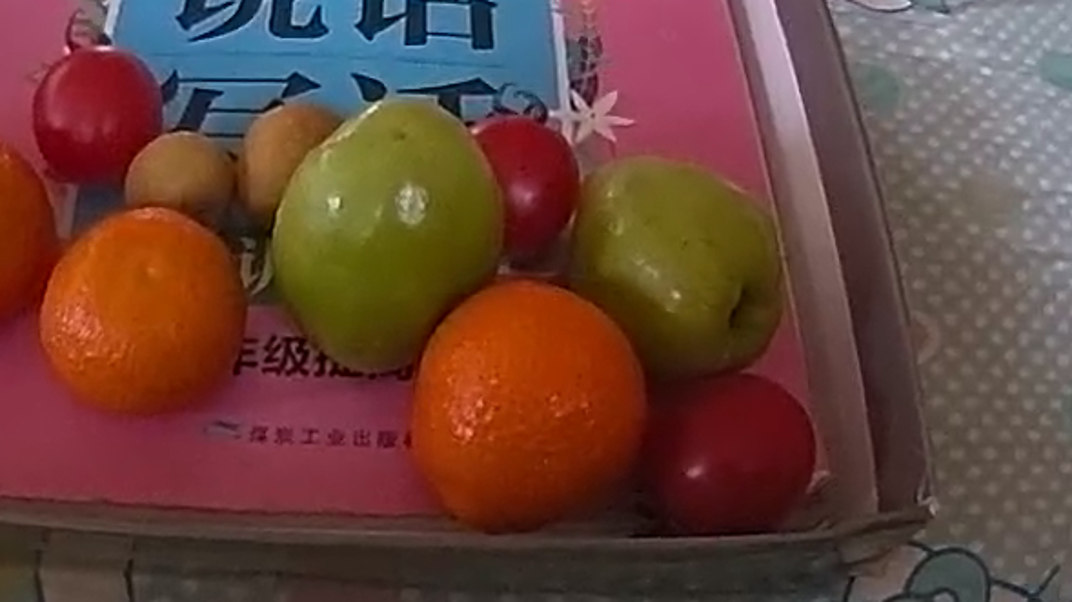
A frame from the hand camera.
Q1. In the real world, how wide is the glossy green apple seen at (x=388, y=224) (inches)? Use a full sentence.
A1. The estimated width of the glossy green apple seen at (x=388, y=224) is 1.8 inches.

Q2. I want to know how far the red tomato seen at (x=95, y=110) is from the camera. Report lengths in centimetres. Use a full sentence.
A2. The red tomato seen at (x=95, y=110) has a depth from the camera of 22.0 centimetres.

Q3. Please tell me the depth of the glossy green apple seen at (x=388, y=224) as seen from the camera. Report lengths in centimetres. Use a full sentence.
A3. The camera is separated from the glossy green apple seen at (x=388, y=224) by 19.1 centimetres.

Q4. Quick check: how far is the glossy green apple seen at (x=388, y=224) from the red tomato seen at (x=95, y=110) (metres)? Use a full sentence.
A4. As the crow flies, the glossy green apple seen at (x=388, y=224) to the red tomato seen at (x=95, y=110) is 0.078 metres.

